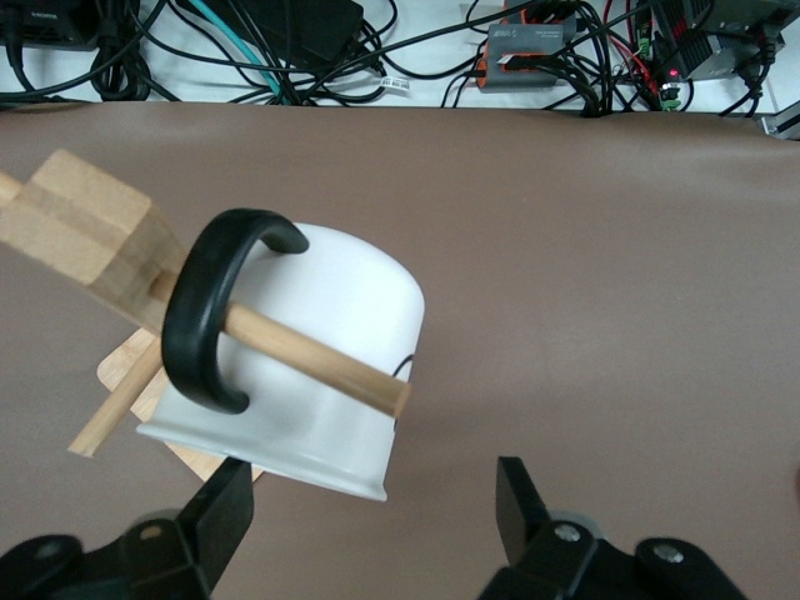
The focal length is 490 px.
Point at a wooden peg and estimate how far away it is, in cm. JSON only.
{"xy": [313, 355], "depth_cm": 12.9}
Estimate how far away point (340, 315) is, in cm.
16.5
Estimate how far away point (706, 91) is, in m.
0.65
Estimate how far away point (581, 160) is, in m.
0.57
